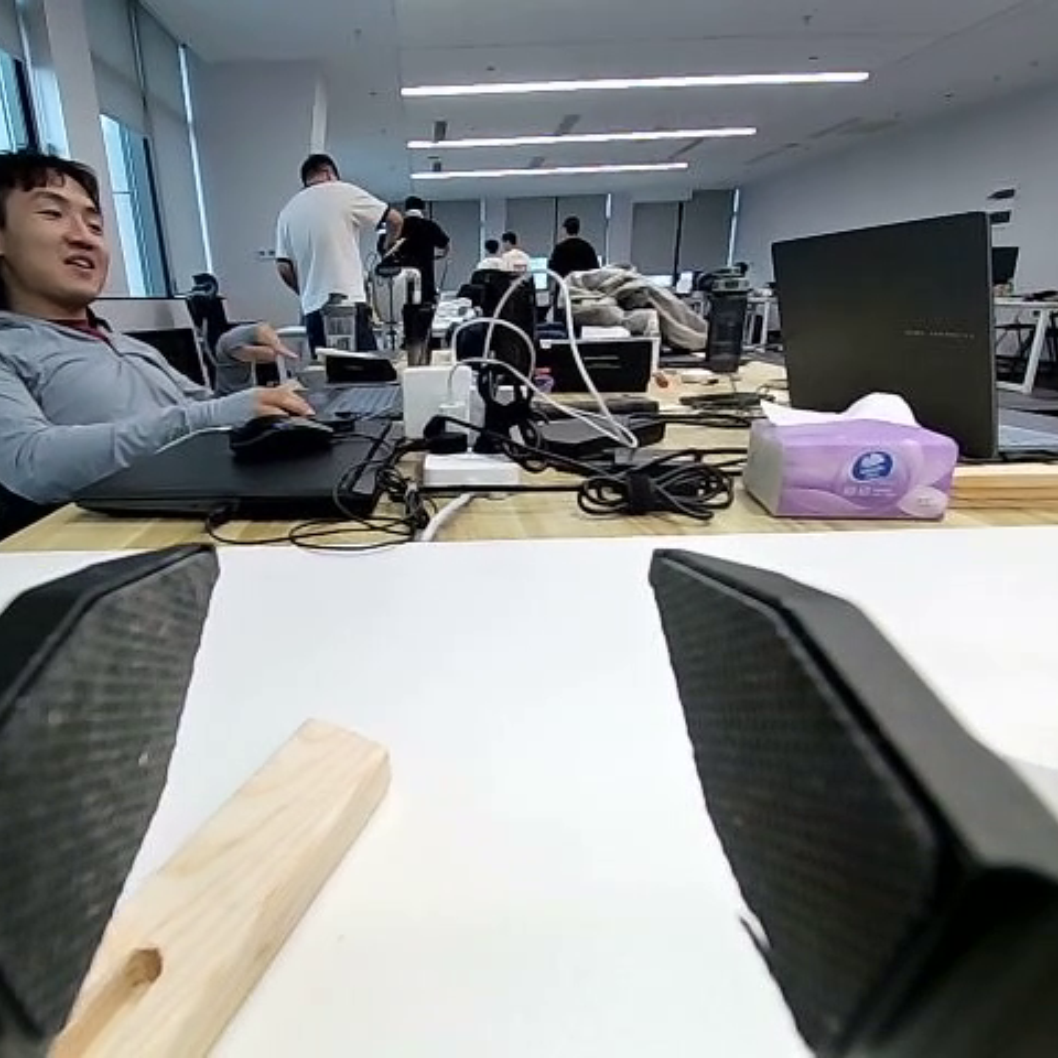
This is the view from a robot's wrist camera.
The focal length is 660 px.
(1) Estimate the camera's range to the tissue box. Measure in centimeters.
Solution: 51.5 centimeters
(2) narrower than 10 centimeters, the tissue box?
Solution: Yes
